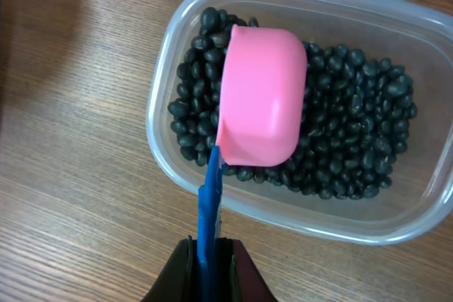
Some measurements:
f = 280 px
**Would you mind estimating how wide the pink scoop is (centimetres)?**
3.8 centimeters

**Tell me the actual length of the pink scoop. (Unit: centimetres)**
6.7 centimeters

**what's the real distance the bowl at pixel (355, 224) to the pink scoop at pixel (263, 84)
(Unit: centimetres)**
8.6 centimeters

